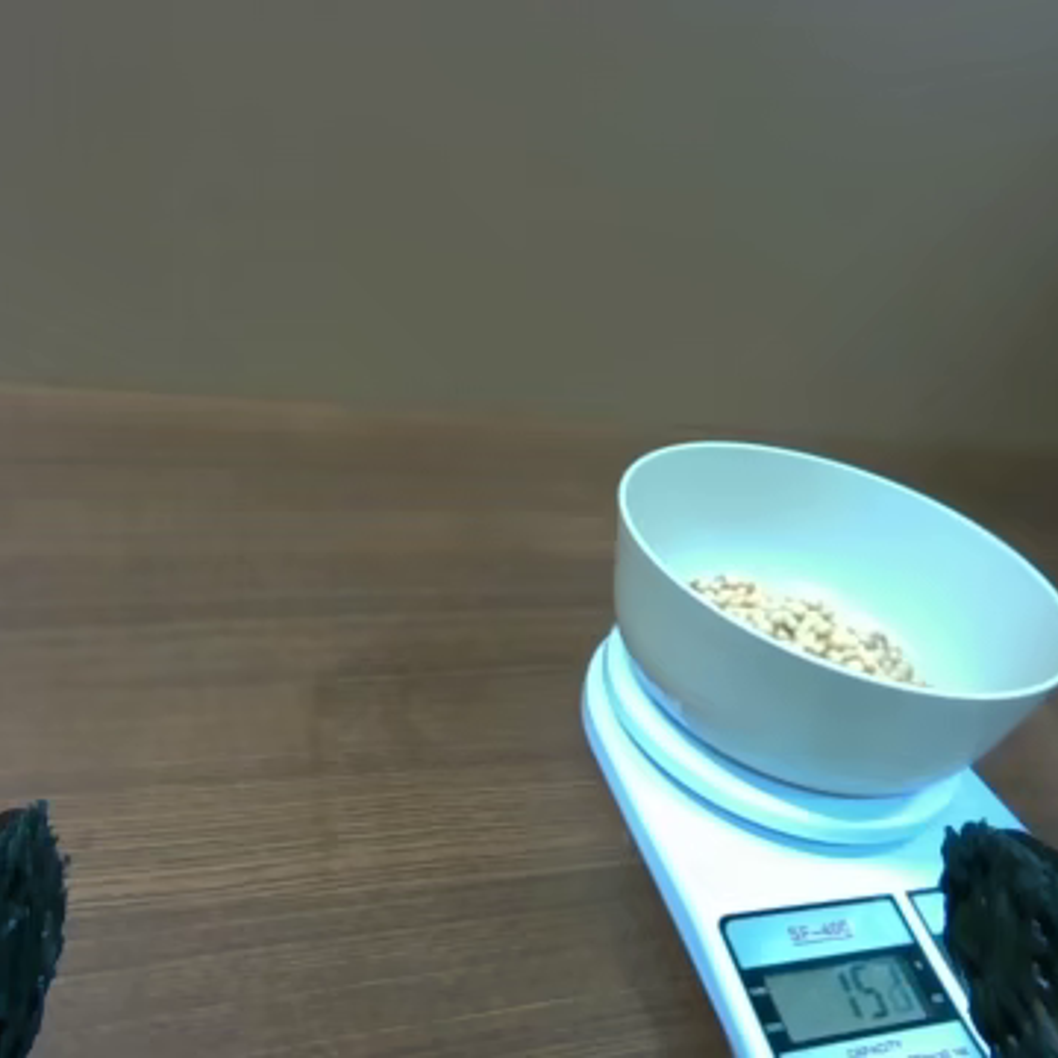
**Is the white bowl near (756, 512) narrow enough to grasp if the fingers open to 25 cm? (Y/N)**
Y

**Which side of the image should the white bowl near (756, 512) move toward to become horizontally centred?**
Left

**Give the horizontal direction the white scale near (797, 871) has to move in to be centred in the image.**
Left

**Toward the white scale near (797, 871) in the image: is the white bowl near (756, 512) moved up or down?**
Down

